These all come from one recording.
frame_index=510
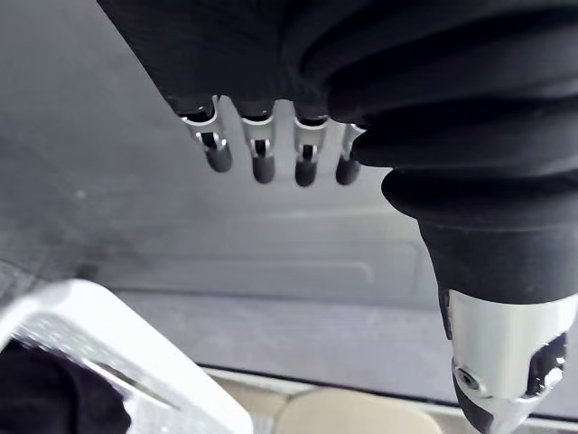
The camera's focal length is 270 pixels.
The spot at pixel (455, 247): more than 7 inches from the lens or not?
No.
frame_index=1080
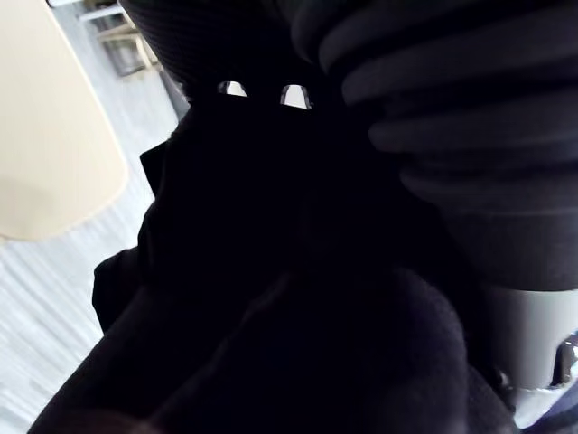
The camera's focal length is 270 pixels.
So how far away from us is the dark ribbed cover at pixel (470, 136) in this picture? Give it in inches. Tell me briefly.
About 2.0 inches from the camera.
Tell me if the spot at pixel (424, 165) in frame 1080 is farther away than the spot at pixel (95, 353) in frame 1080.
No.
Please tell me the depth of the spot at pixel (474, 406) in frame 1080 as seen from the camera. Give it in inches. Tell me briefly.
Approximately 2.4 inches.
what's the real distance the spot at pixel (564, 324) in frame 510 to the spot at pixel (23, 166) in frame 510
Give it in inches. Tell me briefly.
approx 14.3 inches
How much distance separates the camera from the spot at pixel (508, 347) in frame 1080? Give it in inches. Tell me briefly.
Roughly 2.9 inches from the viewpoint.
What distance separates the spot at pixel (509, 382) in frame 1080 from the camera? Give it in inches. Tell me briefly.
Approximately 3.1 inches.
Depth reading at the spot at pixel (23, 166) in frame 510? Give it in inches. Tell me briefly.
Approximately 9.4 inches.
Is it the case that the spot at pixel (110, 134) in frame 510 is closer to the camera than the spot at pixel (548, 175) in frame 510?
No.
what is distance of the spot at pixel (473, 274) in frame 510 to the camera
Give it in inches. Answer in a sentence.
I'd estimate 3.0 inches.
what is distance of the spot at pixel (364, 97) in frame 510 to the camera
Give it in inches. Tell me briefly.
2.4 inches or so.
